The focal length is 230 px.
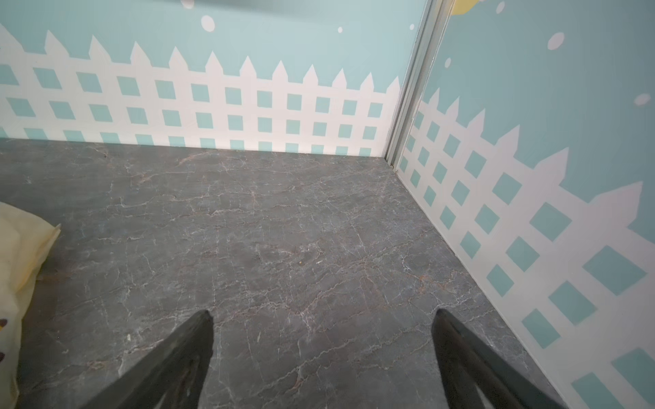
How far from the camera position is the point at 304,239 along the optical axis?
30.5cm

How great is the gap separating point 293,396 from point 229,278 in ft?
0.40

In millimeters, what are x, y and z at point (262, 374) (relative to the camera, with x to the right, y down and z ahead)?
(-48, 135, 186)

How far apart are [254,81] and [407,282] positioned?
41.9 cm

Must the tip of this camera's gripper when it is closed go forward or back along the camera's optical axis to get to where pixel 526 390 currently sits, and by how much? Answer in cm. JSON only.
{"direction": "back", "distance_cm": 3.7}

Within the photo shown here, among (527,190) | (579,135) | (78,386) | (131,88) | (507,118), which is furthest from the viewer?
(131,88)

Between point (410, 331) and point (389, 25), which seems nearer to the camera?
point (410, 331)

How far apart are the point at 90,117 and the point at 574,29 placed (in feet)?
2.37

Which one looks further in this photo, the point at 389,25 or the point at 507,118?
the point at 389,25

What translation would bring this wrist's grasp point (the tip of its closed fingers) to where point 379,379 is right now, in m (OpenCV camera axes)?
(0.050, 0.095, 0.100)

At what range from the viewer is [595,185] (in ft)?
0.71

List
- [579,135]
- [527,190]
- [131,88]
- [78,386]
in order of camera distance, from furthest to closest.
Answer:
[131,88]
[527,190]
[579,135]
[78,386]

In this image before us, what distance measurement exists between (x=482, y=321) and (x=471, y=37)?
375 mm

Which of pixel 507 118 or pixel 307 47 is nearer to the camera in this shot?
pixel 507 118

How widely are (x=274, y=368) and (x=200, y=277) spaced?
4.59 inches

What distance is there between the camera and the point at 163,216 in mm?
303

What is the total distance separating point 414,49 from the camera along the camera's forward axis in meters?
0.45

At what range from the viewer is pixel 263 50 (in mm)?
421

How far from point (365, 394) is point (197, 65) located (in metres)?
0.51

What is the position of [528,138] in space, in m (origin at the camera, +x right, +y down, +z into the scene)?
(0.246, -0.064, 0.273)

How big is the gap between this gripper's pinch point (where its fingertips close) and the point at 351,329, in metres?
0.15

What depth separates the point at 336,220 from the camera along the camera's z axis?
34.2 cm

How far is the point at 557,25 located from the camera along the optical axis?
24.5cm

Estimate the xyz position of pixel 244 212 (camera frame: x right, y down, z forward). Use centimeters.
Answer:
(-11.2, 2.2, 33.0)

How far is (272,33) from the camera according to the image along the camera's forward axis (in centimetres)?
40.9

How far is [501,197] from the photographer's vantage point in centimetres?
30.5

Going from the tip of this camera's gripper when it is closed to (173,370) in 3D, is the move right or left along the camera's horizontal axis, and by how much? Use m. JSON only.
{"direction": "left", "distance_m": 0.046}
